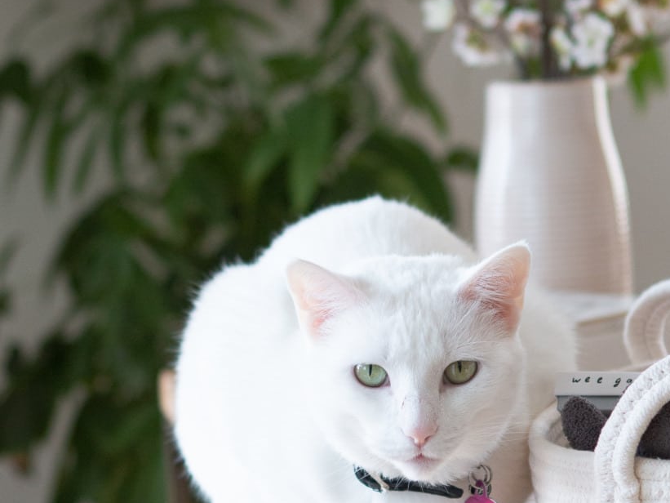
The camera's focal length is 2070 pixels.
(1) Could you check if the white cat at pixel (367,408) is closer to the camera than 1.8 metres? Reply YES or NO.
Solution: YES
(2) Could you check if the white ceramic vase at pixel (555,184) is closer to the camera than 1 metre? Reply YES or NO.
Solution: NO
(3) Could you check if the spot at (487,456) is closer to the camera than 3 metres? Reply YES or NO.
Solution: YES
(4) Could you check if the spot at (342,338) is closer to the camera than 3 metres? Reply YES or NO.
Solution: YES
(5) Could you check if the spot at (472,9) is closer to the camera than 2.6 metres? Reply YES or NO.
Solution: YES
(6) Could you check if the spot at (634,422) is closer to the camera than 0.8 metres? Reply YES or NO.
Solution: NO
